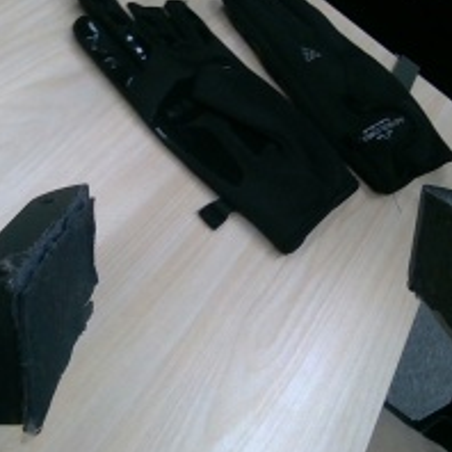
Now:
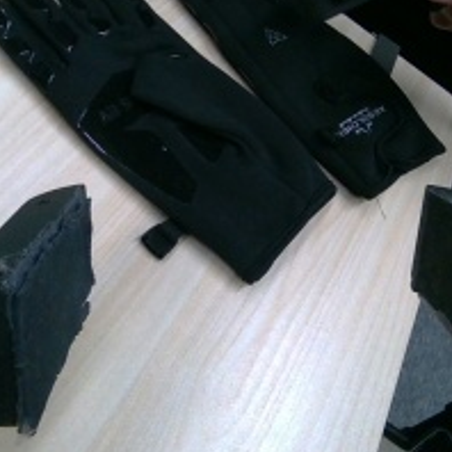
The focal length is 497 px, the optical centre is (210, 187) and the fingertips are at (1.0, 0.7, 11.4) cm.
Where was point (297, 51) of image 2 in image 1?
[329, 67]
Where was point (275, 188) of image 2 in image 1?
[308, 179]
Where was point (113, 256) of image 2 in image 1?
[176, 225]
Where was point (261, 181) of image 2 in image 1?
[296, 173]
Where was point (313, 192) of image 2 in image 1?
[340, 185]
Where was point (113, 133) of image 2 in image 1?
[177, 127]
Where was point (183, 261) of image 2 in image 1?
[232, 233]
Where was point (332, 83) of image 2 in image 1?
[358, 95]
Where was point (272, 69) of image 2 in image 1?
[308, 82]
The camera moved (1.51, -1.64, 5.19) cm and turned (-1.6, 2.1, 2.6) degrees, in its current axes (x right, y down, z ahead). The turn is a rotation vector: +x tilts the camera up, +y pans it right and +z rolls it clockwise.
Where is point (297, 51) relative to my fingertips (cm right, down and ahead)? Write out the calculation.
Match in image 1: (329, 67)
Lens distortion: small
With the camera's turn undone = (329, 67) rotated by (1.6, -2.1, -2.6) degrees = (305, 48)
Parallax in x = 305 − 297 = 8 px, too small to triangulate
Depth by eye ≈ 31.3 cm
Right of the camera = (x − centre x) × depth ÷ focal length = (297 − 210) × 31.3 ÷ 497 = 5.5 cm
Down from the camera = (y − centre y) × depth ÷ focal length = (51 − 187) × 31.3 ÷ 497 = -8.6 cm
Offset = (right, down, depth) − fingertips = (5.5, -8.6, 31.3) − (1.0, 0.7, 11.4) = (4.5, -9.3, 19.9) cm
Is that point where the fingertips would close? no
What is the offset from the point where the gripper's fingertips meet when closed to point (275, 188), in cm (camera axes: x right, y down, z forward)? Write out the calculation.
Match in image 1: (308, 179)
Lens distortion: small
With the camera's turn undone = (308, 179) rotated by (1.6, -2.1, -2.6) degrees = (289, 161)
Parallax in y = 161 − 188 = -27 px
Pixels from centre = 161 − 187 = -26 px
Depth = (focal length × move down − pixels from centre × move ahead) ÷ parallax = (497 × (-1.64) − (-26) × 5.19) ÷ (-27) = (-815.08 − (-134.94)) ÷ (-27) = -680.14 ÷ (-27) = 25.2 cm
Right of the camera = (x − centre x) × depth ÷ focal length = (275 − 210) × 25.2 ÷ 497 = 3.3 cm
Down from the camera = (y − centre y) × depth ÷ focal length = (188 − 187) × 25.2 ÷ 497 = 0.1 cm
Offset = (right, down, depth) − fingertips = (3.3, 0.1, 25.2) − (1.0, 0.7, 11.4) = (2.3, -0.6, 13.8) cm
Is that point where the fingertips would close? no
